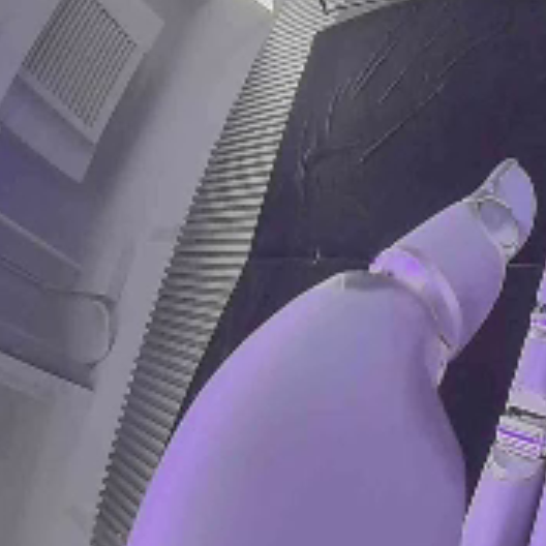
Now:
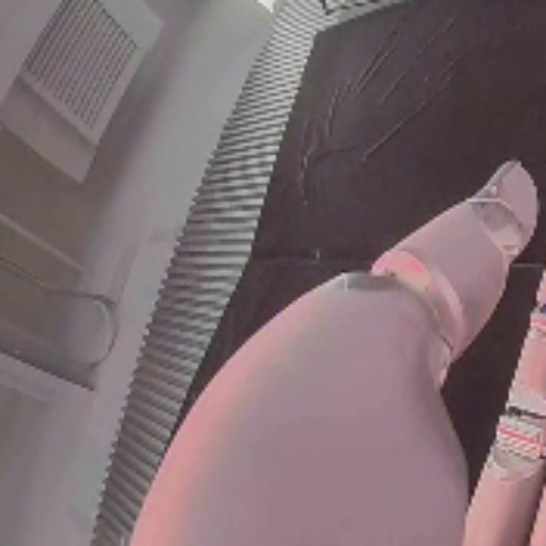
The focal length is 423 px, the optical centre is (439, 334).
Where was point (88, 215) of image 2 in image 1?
[87, 214]
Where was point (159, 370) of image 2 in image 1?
[159, 370]
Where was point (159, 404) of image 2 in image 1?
[159, 404]
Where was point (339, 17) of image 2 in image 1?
[337, 16]
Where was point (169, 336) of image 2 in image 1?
[168, 336]
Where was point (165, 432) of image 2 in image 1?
[165, 431]
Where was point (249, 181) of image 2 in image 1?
[247, 180]
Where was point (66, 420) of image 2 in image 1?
[65, 419]
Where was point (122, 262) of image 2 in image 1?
[121, 261]
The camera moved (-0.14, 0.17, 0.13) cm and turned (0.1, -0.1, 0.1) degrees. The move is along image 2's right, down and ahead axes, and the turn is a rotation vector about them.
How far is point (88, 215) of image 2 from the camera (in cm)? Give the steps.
Match in image 1: (87, 214)
Lens distortion: too large to triangulate
Depth by eye: about 150.5 cm
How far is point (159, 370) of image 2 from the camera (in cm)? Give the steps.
Match in image 1: (159, 370)
Lens distortion: too large to triangulate
Depth by eye: about 118.1 cm
